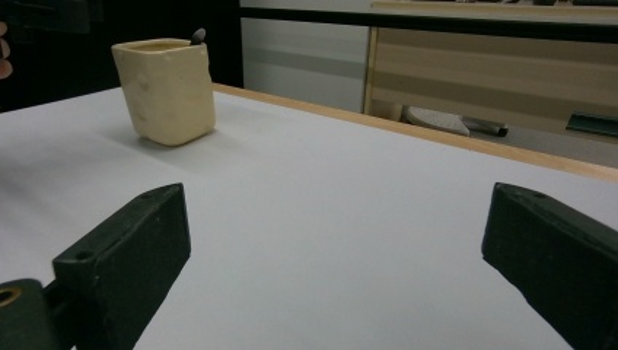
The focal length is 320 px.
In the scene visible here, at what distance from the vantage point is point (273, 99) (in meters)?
0.599

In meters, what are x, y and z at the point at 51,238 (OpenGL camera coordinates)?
(-0.194, -0.048, -0.238)

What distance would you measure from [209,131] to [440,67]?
3.942ft

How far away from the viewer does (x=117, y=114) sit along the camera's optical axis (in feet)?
1.550

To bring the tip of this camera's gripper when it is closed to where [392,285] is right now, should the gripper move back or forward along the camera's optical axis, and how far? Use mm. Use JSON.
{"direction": "forward", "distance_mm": 93}

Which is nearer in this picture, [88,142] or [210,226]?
[210,226]

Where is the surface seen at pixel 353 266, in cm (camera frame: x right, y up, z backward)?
(3.1, -6.3, -21.9)

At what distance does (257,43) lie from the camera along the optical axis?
5.512ft

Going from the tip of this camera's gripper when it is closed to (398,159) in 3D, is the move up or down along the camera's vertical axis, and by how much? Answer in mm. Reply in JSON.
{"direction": "up", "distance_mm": 23}

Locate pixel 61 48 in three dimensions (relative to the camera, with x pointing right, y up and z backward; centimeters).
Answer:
(-71.6, 36.6, -91.4)

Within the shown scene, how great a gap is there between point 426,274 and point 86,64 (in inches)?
45.72

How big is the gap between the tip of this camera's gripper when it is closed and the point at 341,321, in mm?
105

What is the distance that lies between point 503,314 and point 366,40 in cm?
141.1

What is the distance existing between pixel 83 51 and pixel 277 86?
946mm

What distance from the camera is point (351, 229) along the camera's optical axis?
25.3 cm

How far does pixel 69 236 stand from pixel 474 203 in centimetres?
33.7

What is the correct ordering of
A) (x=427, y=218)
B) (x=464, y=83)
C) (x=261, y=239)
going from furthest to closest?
1. (x=464, y=83)
2. (x=427, y=218)
3. (x=261, y=239)

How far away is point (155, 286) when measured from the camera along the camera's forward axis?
0.250ft

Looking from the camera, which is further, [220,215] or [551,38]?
[551,38]

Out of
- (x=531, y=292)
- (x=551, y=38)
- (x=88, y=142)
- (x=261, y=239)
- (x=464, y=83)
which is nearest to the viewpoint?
(x=531, y=292)

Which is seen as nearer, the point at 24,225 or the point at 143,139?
the point at 24,225

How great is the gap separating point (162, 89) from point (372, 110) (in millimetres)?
1379

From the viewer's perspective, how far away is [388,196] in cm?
29.4

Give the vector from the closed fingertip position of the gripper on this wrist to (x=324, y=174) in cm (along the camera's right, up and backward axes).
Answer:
(0.8, 0.7, -21.6)

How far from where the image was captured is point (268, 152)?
14.63 inches

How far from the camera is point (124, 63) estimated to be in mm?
335

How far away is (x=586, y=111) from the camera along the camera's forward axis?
44.08 inches
